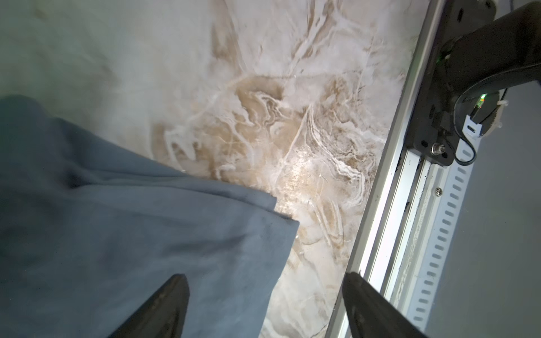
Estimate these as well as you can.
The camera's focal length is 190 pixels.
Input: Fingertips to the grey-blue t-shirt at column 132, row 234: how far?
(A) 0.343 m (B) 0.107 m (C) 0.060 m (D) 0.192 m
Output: (B)
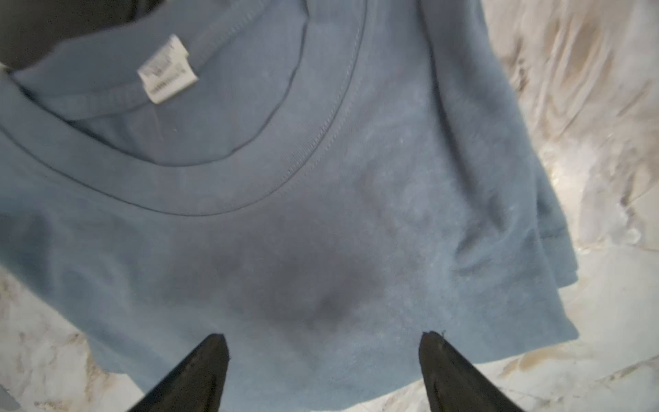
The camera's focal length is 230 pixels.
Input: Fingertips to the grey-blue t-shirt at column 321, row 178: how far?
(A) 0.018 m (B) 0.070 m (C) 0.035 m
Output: (B)
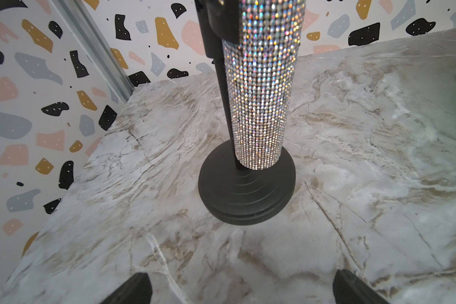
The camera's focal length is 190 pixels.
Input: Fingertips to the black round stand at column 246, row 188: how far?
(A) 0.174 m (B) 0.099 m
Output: (B)
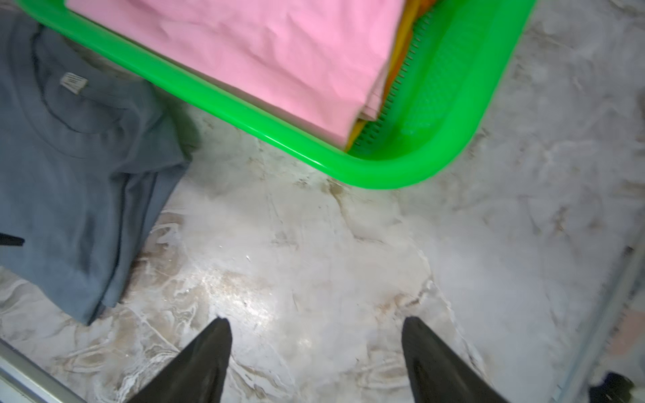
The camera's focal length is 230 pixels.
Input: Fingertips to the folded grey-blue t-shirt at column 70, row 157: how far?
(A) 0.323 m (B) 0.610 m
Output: (A)
